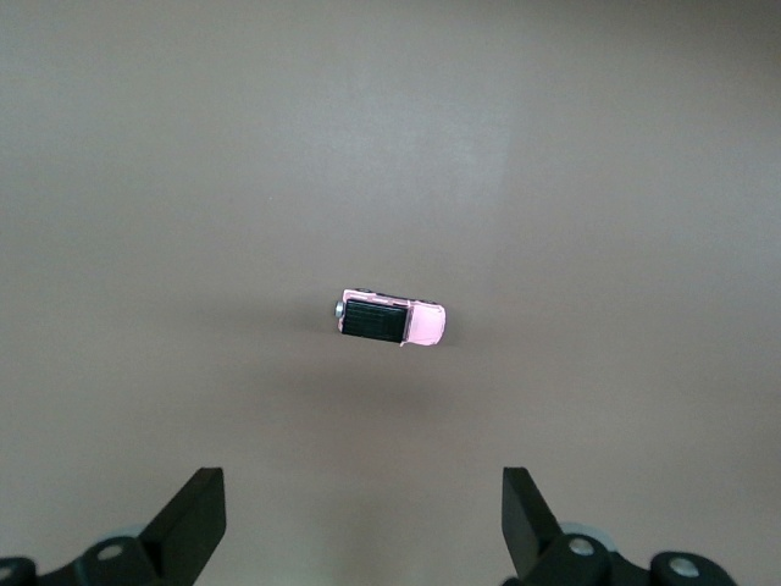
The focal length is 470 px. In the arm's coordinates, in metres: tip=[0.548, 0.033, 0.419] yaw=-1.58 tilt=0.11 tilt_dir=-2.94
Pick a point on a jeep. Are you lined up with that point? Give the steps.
Jeep: pixel (391, 319)
Where the gripper would land: (378, 280)
Gap right in the image ~ 0.014 m
Gap up in the image ~ -0.036 m
Image right, in the arm's axes = (cos(yaw), sin(yaw)) = (cos(-1.58), sin(-1.58)) = (-0.009, -1.000)
Image up, in the arm's axes = (-sin(yaw), cos(yaw)) = (1.000, -0.009)
Move = gap right * image right + gap up * image up = 0.014 * (-0.009, -1.000) + (-0.036) * (1.000, -0.009) = (-0.036, -0.014) m
Goal = tip + move = (0.548, 0.033) + (-0.036, -0.014) = (0.512, 0.019) m
Length of the move = sqrt((-0.036)**2 + (-0.014)**2) = 0.039 m
Lined up (within 0.02 m)? 0.039 >= 0.02, so no
